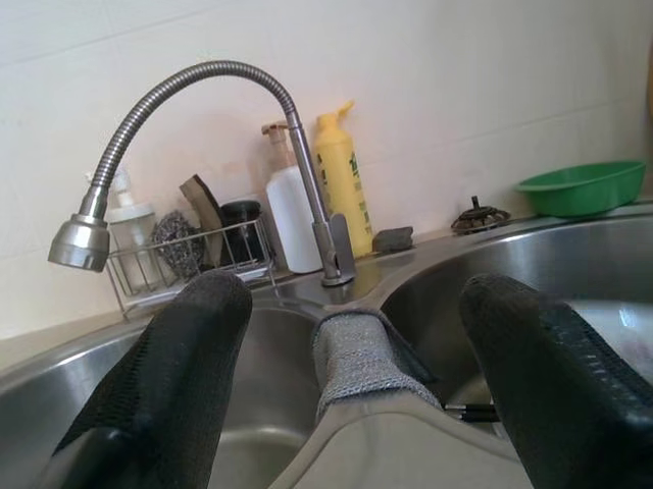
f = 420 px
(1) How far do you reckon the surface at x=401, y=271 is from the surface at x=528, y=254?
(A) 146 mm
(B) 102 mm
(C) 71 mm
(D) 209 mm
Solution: A
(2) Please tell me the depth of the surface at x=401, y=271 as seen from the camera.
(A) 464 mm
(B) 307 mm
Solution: A
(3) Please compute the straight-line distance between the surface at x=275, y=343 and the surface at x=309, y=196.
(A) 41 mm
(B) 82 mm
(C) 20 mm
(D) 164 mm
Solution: D
